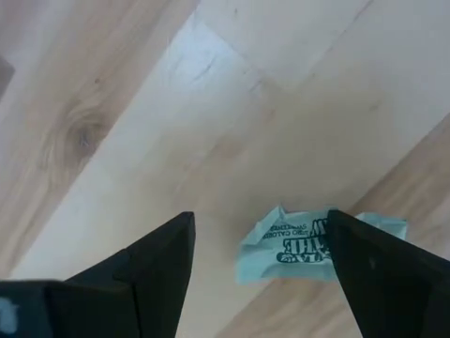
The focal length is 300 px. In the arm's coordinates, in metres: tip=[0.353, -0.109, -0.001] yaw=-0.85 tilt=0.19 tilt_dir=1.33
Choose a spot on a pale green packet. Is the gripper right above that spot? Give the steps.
Pale green packet: pixel (284, 250)
Spot straight below the gripper: (264, 217)
Error right in the image ≈ 0.008 m
Error up in the image ≈ -0.012 m
Image right, in the arm's axes = (cos(yaw), sin(yaw)) = (cos(-0.85), sin(-0.85)) = (0.660, -0.751)
Image up, in the arm's axes = (-sin(yaw), cos(yaw)) = (0.751, 0.660)
Move = error right × image right + error up × image up = 0.008 × (0.660, -0.751) + (-0.012) × (0.751, 0.660) = (-0.004, -0.014) m
Target = tip + move = (0.353, -0.109) + (-0.004, -0.014) = (0.349, -0.123) m
Distance to move = √((-0.004)² + (-0.014)²) = 0.015 m
Lined up (within 0.02 m)? 0.015 < 0.02, so yes
